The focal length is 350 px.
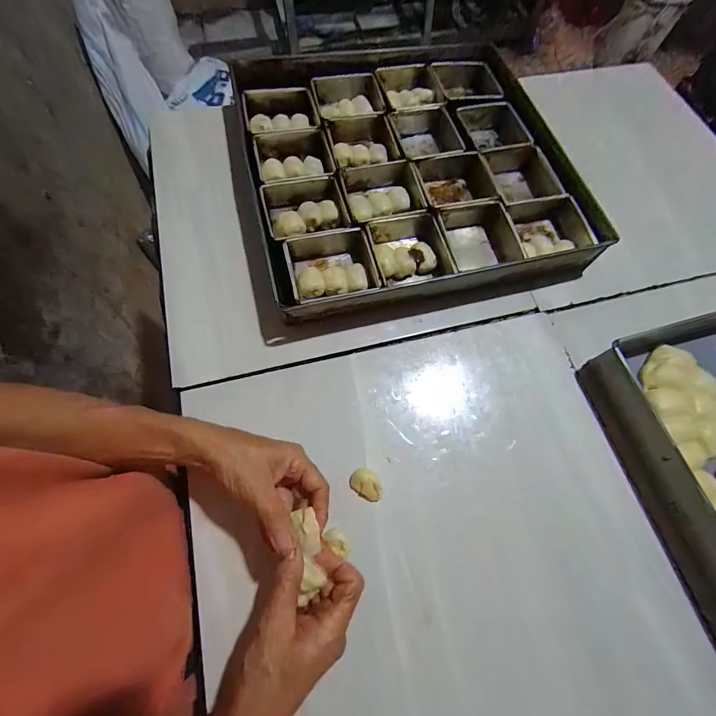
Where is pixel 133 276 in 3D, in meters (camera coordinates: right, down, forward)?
(-0.696, -0.252, 1.083)

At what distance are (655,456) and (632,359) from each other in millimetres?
140

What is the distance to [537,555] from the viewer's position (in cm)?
37.8

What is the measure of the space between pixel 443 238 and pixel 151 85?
1.743 m

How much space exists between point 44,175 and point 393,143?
0.873 metres

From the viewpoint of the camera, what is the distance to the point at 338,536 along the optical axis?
364 mm

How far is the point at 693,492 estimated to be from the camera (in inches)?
14.53

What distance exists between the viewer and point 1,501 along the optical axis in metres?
0.222

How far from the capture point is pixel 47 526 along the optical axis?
23.7cm

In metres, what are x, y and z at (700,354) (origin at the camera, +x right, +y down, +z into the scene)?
(0.474, -0.004, 0.484)

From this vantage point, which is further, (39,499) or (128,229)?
(128,229)

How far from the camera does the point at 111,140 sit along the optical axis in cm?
98.6

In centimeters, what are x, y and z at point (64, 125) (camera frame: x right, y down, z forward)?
(-70.5, -55.8, 84.0)

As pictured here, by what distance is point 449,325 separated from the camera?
47.9 cm

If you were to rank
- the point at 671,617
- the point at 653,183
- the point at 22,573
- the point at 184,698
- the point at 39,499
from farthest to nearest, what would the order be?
the point at 653,183 > the point at 671,617 > the point at 184,698 > the point at 39,499 > the point at 22,573

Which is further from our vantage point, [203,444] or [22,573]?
[203,444]

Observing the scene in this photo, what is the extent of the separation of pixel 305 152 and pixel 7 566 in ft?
1.917

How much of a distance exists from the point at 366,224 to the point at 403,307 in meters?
0.123

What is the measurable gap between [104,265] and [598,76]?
129.7 cm

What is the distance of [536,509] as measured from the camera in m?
0.396

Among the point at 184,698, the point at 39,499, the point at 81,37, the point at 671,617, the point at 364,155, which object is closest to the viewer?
the point at 39,499

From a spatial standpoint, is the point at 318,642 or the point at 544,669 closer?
the point at 318,642

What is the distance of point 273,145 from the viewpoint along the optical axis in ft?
1.794
